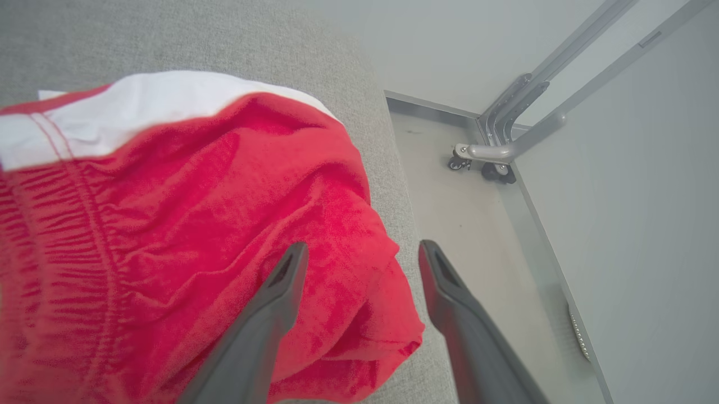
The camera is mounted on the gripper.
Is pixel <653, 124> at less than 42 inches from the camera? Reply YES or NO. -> YES
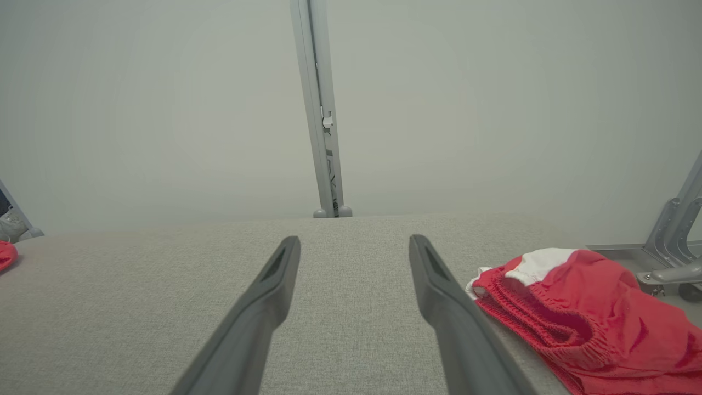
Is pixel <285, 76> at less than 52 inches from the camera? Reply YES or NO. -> YES
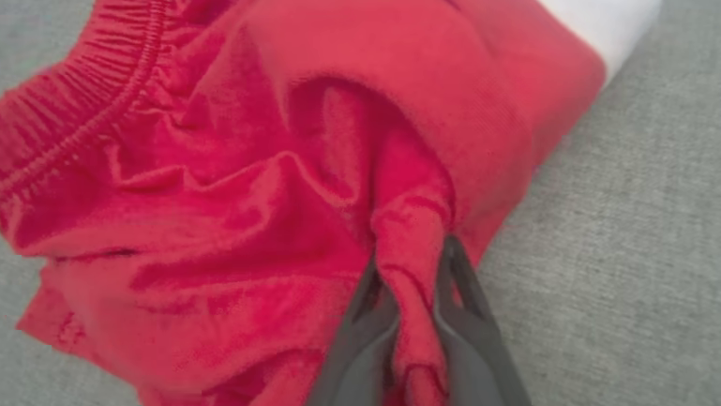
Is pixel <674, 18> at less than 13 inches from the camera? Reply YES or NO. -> YES
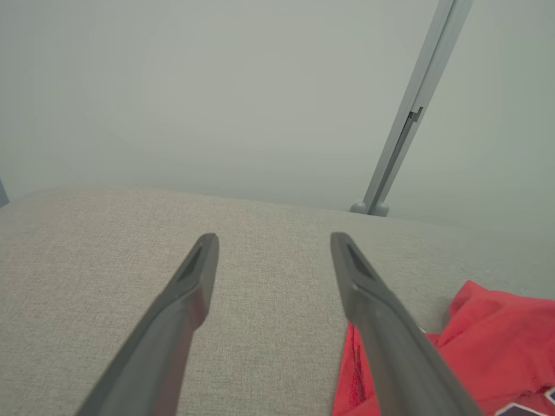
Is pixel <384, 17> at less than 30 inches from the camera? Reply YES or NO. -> YES
